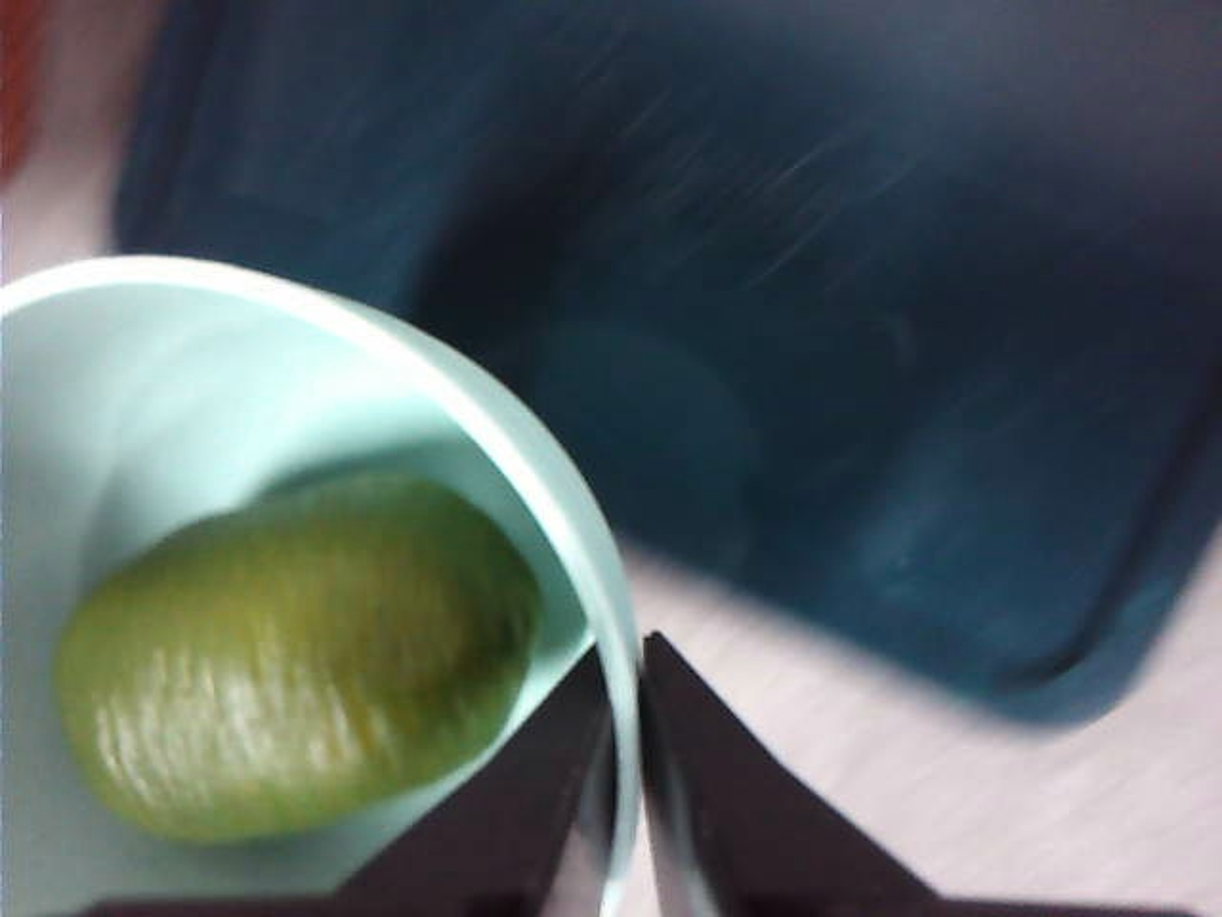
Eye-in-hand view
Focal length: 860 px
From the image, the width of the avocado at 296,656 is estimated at 4.6 centimeters.
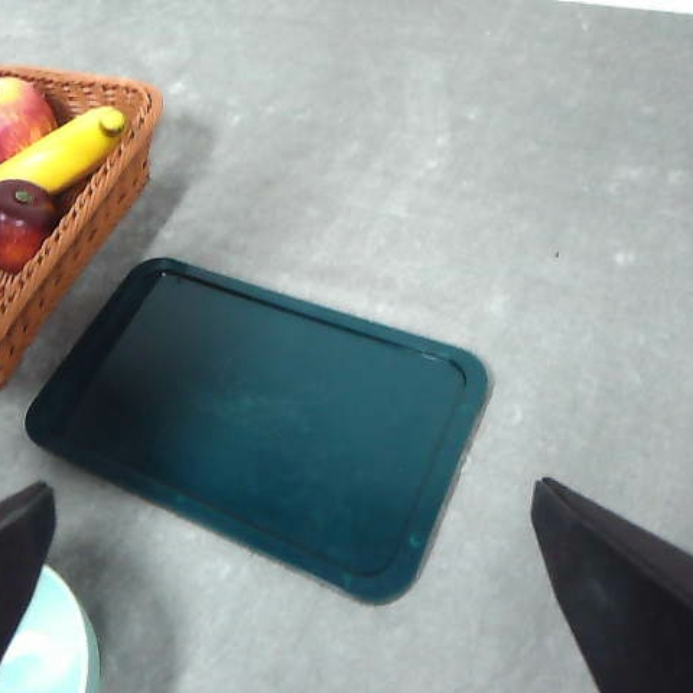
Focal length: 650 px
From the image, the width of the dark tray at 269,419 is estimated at 16.1 centimeters.
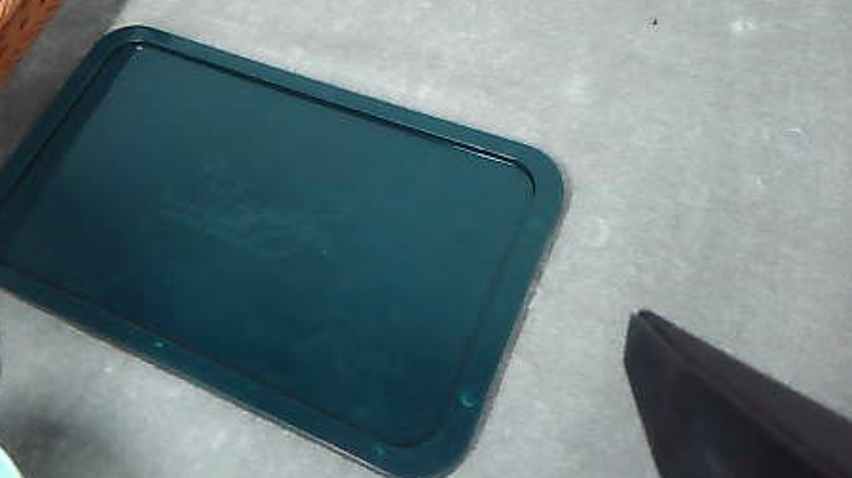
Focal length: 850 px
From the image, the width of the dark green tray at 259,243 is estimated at 16.2 centimeters.
